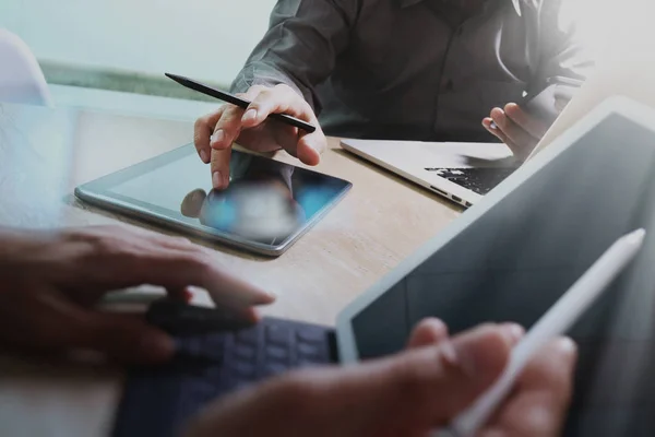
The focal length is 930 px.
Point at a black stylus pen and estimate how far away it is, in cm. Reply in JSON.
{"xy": [237, 101], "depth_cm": 84.0}
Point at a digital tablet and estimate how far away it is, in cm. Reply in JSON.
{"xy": [222, 212], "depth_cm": 72.1}
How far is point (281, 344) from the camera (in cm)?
57.0
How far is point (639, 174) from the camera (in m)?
0.61
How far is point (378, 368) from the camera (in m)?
0.48
